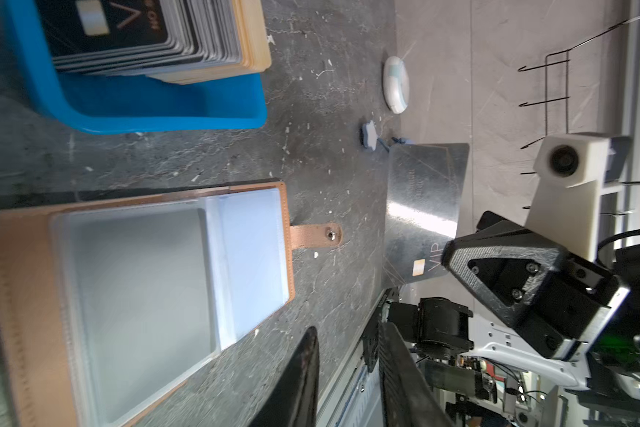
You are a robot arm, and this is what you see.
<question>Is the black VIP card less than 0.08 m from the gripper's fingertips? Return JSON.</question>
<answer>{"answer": false}</answer>
